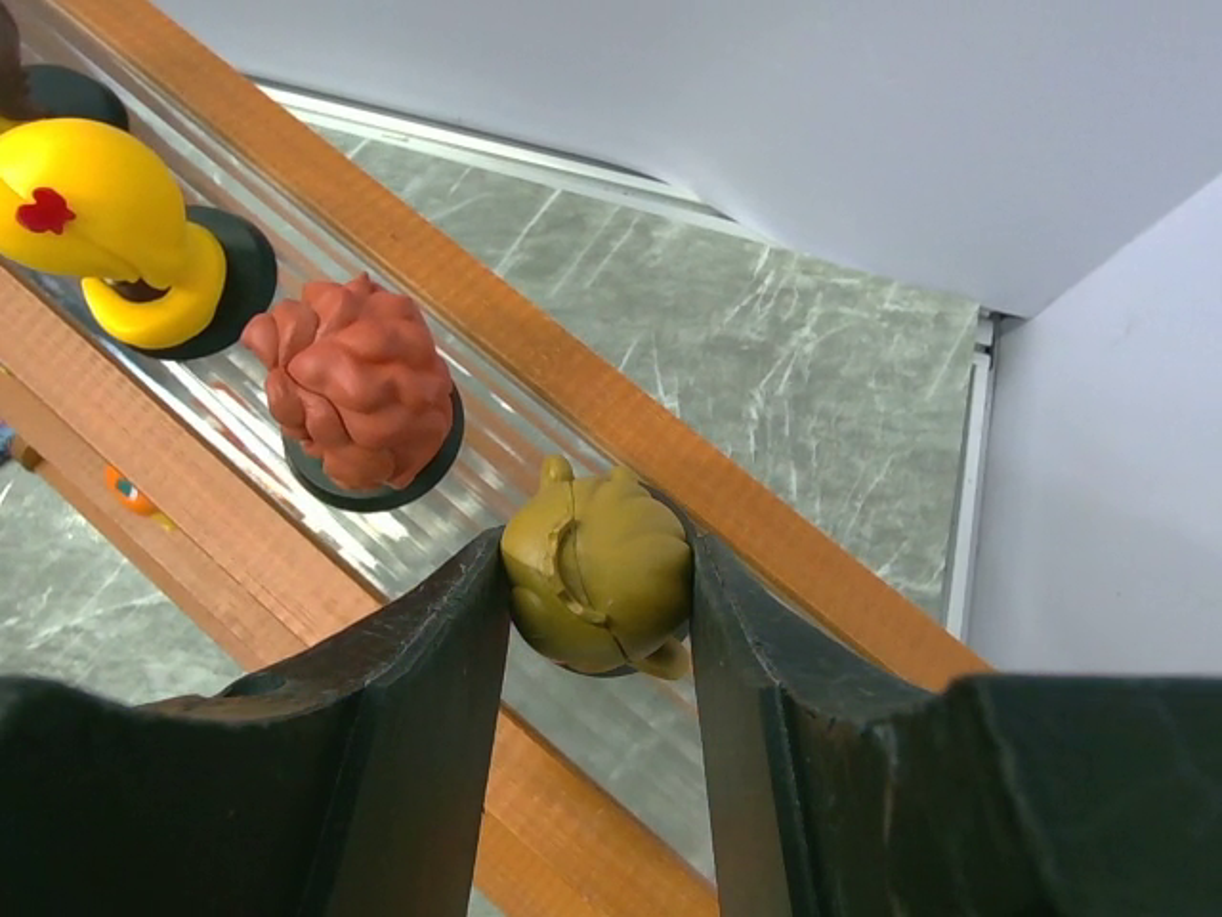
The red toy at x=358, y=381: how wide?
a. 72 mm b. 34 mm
b
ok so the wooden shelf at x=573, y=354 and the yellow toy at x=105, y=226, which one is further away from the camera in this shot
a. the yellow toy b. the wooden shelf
b
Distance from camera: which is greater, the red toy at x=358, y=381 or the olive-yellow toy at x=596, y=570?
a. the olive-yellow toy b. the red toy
b
